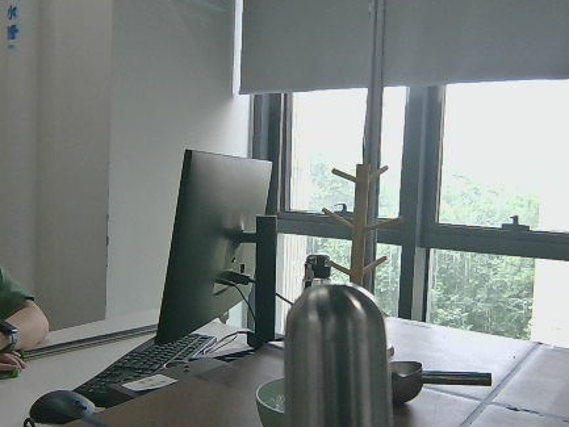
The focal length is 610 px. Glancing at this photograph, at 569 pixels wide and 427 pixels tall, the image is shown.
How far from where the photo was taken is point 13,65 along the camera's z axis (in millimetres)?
2485

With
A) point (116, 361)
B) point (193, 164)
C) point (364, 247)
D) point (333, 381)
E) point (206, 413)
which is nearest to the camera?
point (333, 381)

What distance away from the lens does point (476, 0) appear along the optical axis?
95.15 inches

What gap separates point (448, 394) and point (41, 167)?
213.7 centimetres

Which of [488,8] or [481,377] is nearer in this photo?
[481,377]

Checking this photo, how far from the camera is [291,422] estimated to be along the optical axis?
0.443ft

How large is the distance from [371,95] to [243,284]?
1.695ft

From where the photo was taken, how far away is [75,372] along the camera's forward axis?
1251 mm

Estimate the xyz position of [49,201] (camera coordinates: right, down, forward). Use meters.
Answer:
(-0.974, -0.049, 2.552)

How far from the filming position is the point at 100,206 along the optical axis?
2410 mm

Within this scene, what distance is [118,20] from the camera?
2.39m

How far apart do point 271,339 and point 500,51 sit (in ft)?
5.55

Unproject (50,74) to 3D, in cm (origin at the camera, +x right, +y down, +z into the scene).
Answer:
(-95.5, -56.9, 251.8)

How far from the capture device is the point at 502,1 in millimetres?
2368

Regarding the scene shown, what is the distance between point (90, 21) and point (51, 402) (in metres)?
1.78

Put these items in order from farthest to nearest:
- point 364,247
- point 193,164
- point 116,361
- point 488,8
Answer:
point 488,8
point 116,361
point 364,247
point 193,164

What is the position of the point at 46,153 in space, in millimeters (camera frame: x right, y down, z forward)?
(-983, -250, 2548)

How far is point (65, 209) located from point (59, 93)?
469 millimetres

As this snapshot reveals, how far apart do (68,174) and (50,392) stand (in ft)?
4.93

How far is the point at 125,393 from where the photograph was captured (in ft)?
3.17

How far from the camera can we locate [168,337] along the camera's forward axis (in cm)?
100.5

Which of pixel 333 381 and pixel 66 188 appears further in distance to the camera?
pixel 66 188

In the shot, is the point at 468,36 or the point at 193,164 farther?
the point at 468,36
